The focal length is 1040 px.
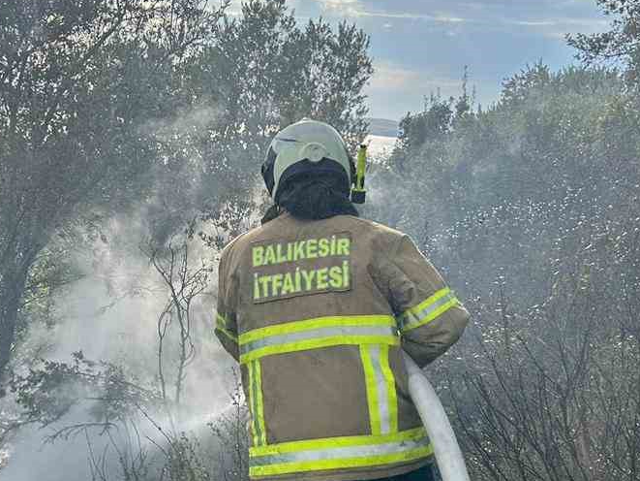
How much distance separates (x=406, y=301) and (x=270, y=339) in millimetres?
481

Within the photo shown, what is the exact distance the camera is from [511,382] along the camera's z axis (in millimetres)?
5410

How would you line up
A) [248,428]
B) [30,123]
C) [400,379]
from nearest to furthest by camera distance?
1. [400,379]
2. [248,428]
3. [30,123]

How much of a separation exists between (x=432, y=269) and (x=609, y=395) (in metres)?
1.57

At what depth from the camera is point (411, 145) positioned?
73.2ft

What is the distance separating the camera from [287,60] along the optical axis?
1286cm

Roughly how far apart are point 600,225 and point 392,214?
7005mm

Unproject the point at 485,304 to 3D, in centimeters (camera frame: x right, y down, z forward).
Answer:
(140, 55, 915)

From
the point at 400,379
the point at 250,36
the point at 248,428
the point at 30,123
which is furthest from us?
the point at 250,36

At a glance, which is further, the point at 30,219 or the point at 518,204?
the point at 518,204

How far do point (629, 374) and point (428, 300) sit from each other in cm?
196

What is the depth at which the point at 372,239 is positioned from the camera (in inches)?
140

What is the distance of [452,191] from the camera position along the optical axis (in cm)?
1696

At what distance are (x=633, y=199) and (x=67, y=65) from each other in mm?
5498

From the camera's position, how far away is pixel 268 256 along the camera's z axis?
3.66 metres

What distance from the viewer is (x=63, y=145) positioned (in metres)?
6.93

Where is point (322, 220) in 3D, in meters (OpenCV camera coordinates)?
(0.00, -0.07, 3.70)

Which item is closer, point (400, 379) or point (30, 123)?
point (400, 379)

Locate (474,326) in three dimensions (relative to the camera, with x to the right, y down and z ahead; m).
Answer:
(1.11, 0.63, 7.72)

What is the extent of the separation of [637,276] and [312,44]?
658 cm

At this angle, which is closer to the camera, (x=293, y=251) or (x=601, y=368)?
(x=293, y=251)

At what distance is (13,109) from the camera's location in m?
6.76

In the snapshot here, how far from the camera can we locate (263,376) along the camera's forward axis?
357cm
